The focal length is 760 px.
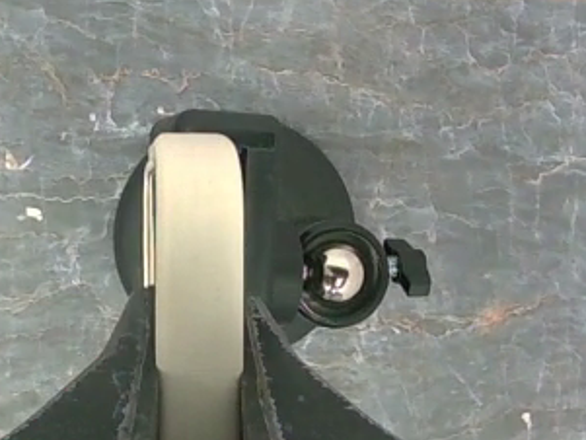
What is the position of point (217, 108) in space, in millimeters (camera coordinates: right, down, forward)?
(-36, -53, 357)

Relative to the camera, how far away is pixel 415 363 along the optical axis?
389 millimetres

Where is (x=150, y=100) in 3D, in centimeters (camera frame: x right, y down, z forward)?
(-6.7, -5.6, 34.9)

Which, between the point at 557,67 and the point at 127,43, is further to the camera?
the point at 557,67

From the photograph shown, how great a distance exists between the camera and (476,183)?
39.3cm

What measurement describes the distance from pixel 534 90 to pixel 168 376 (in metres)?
0.341

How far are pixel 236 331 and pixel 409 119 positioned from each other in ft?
0.963

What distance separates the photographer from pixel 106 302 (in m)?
0.348

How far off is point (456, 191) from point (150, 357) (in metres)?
0.299

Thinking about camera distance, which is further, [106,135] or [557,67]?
[557,67]

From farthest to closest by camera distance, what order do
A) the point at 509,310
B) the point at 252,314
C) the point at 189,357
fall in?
the point at 509,310 > the point at 252,314 > the point at 189,357

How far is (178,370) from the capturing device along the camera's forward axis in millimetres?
101

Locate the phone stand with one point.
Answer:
[269, 191]

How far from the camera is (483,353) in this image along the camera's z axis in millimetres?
398

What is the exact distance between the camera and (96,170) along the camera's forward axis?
34.4 centimetres

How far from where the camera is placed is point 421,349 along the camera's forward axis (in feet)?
1.276

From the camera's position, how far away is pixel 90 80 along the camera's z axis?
1.121ft

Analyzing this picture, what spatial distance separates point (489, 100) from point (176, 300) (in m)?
0.321
